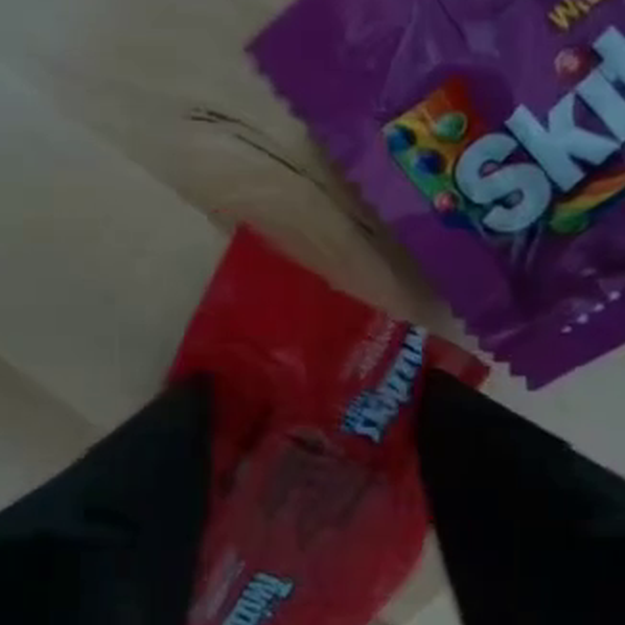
Under 100 mm from my fingertips to the purple packet @ (568,92)? Answer: yes
Give the distance from the end effector fingertips to the red candy packet @ (317,365). Answer: 7 mm
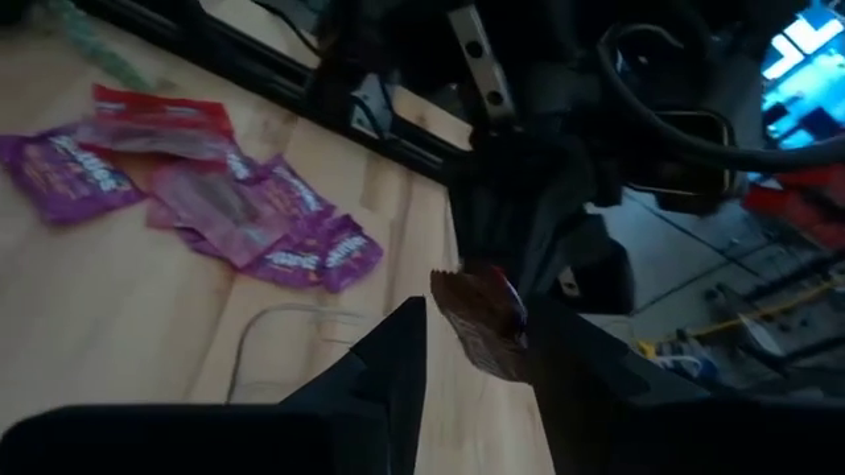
Under 190 mm from my fingertips to the purple packet @ (74,186)? Answer: no
